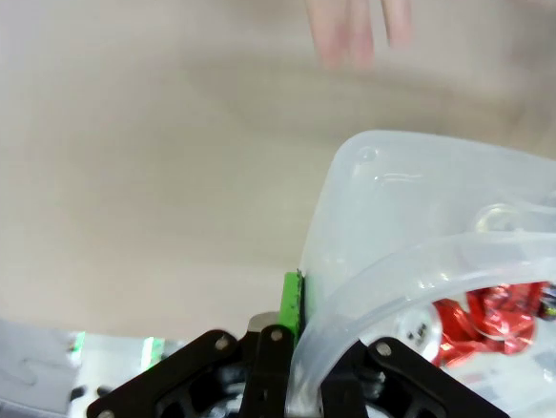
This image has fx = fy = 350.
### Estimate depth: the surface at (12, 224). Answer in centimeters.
32.5

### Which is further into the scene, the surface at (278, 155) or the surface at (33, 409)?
surface at (33, 409)

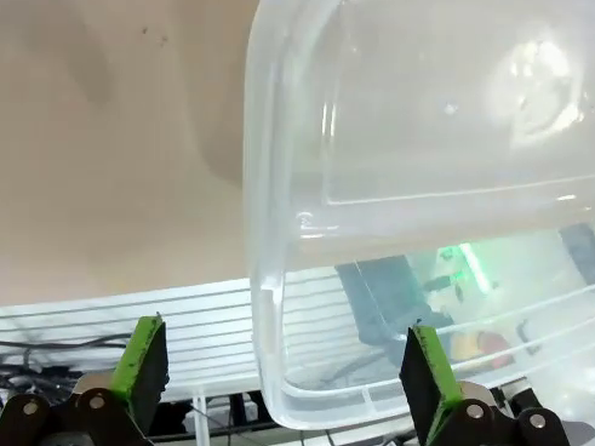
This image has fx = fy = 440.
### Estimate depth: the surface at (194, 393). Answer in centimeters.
67.6

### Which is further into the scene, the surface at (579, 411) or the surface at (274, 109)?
surface at (579, 411)

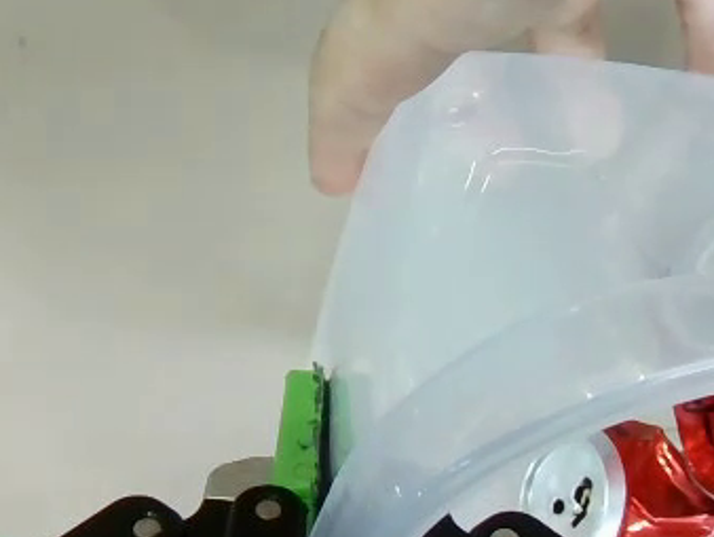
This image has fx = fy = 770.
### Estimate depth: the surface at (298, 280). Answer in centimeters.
36.4

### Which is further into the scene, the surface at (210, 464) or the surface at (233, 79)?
surface at (210, 464)

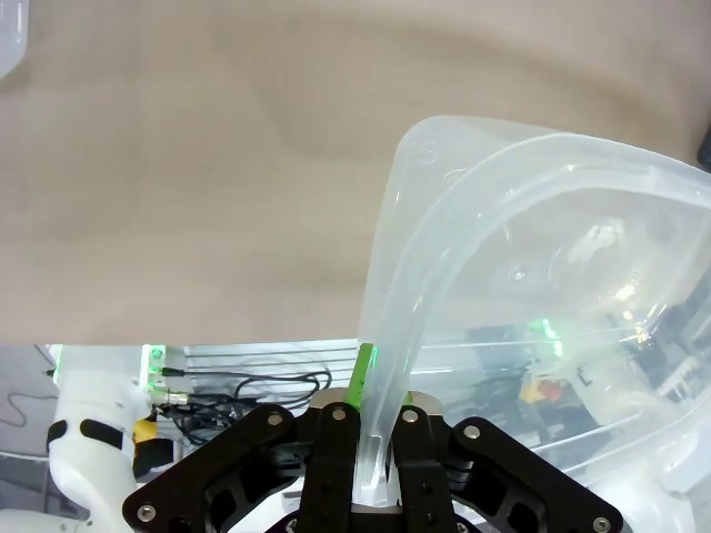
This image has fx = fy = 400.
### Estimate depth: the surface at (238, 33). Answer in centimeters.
20.7

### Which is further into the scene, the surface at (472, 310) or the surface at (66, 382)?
surface at (66, 382)

